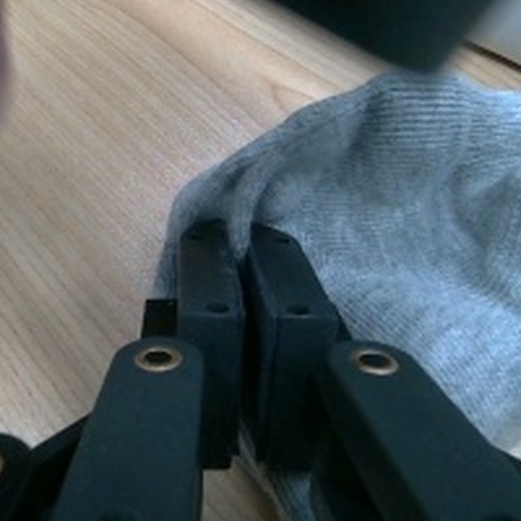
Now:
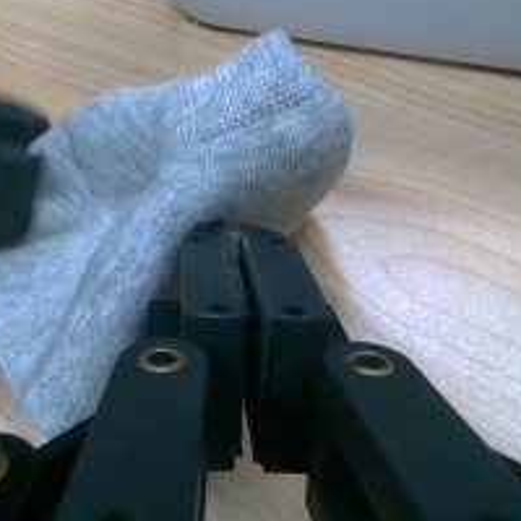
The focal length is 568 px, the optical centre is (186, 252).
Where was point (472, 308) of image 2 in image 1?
out of view
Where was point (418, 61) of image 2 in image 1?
out of view
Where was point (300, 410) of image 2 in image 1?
on the gripper
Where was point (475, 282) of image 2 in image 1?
out of view
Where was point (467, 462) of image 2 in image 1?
on the gripper
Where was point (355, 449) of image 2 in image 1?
on the gripper
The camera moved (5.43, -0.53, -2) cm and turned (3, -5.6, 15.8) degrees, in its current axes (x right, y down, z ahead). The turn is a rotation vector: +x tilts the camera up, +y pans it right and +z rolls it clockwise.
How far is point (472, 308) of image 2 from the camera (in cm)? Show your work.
Match in image 1: out of view, so can't triangulate
Depth: about 11.8 cm
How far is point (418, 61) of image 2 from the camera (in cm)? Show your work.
Match in image 1: out of view, so can't triangulate
Depth: about 15.8 cm
